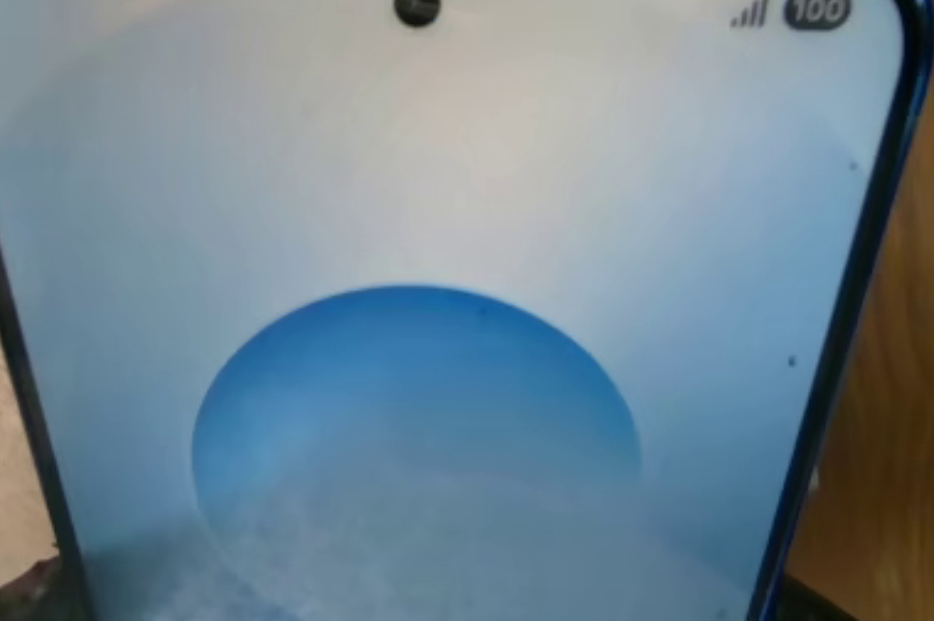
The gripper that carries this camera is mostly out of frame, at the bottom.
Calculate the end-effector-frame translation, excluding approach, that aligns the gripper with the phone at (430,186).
Right 0.0 inches, up 2.1 inches.

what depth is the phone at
About 2.5 inches.

